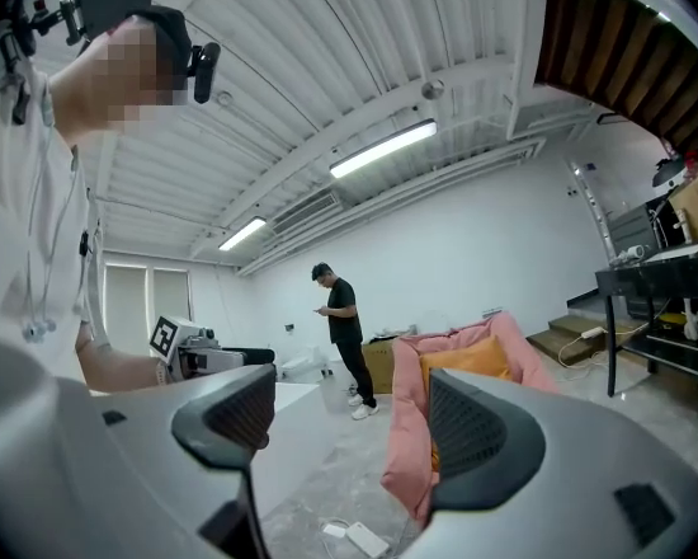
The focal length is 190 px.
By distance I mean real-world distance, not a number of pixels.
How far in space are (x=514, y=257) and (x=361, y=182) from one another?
248.3 centimetres

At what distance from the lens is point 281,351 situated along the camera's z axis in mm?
3906

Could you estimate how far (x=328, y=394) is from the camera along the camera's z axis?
2441mm

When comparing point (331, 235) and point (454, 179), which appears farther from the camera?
point (331, 235)

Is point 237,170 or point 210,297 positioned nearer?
point 237,170

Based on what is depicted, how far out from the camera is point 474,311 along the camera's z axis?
238.9cm

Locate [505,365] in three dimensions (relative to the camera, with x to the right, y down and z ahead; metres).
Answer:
(0.653, 0.359, 0.629)

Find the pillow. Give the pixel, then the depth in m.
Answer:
(465,361), 0.719 m

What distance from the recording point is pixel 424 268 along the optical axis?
9.015 ft

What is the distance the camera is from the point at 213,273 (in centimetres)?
367.7

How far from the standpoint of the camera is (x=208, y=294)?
346.3 centimetres

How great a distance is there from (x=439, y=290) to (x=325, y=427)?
2254 millimetres

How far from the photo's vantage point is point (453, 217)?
2.589 metres

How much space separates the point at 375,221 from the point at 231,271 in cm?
338.9

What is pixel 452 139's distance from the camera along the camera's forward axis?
6.777 feet

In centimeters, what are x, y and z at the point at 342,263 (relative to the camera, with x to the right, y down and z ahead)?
(-12.4, -28.2, 336.9)

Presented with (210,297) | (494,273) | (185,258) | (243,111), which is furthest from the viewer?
(210,297)

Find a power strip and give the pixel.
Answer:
(363, 543)

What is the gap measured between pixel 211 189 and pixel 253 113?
1220mm
